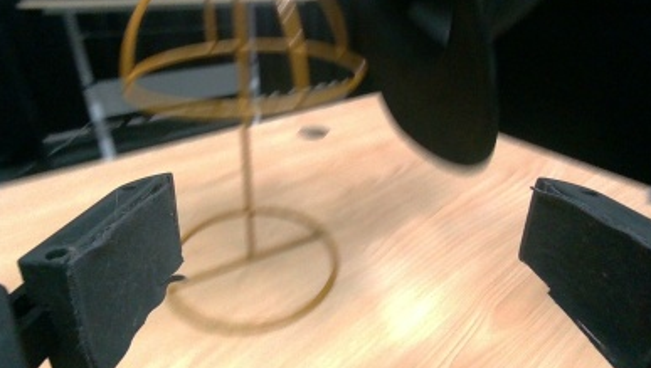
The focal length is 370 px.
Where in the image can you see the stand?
[246, 145]

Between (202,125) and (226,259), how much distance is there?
1.868 m

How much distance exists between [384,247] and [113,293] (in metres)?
0.319

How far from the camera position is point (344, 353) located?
0.265 meters

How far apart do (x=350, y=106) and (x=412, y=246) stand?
421 mm

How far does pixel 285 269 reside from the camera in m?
0.335

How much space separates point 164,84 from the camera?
1686mm

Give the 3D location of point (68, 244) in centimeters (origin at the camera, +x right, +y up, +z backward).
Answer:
(-4.3, -1.0, -5.9)

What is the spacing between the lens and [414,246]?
1.215 ft

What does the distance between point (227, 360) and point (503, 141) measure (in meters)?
0.532

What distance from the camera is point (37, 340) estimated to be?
0.056 m

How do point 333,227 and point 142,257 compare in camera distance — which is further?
point 333,227

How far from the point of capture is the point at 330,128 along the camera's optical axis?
62.9cm

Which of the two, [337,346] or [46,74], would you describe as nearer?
[337,346]

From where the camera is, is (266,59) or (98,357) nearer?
(98,357)

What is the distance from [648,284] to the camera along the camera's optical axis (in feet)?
0.207

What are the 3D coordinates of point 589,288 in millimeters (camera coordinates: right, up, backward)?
(53, -21, -75)

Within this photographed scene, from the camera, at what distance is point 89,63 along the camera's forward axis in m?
1.475
